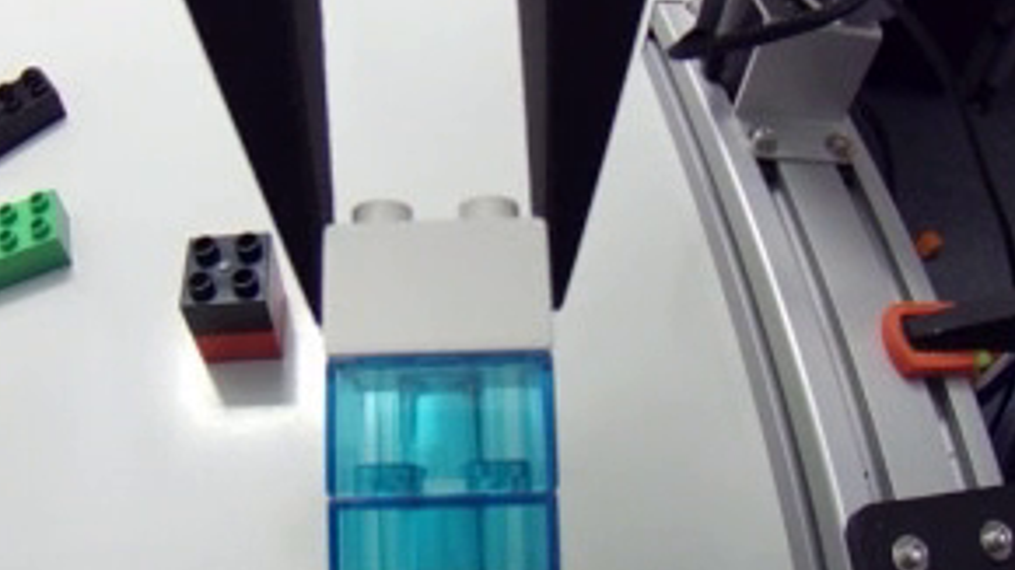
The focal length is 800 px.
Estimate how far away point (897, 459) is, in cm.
23.8
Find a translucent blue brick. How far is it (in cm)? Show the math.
Location: (442, 421)
Edge pixels: (331, 429), (552, 421)
Size in the image = √((552 − 331)² + (429 − 421)²) = 221 px
Physical size ≈ 3.0 cm
Depth = focal length × physical size / size in the image = 800 × 3.0 / 221 = 10.9 cm
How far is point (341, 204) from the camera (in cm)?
33.5
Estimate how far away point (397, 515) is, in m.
0.11
